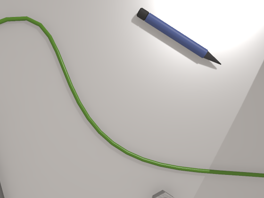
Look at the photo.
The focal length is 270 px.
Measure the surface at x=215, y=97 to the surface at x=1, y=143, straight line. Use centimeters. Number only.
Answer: 20.7
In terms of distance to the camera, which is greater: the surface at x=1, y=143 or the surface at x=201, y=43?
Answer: surface at x=201, y=43
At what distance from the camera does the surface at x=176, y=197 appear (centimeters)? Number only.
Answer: 25.4
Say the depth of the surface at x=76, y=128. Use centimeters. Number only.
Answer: 24.9
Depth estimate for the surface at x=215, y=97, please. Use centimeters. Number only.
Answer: 27.0
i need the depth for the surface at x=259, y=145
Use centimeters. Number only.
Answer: 27.1
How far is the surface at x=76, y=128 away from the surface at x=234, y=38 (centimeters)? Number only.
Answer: 18.5
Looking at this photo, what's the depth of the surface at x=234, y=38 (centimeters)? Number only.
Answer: 28.0
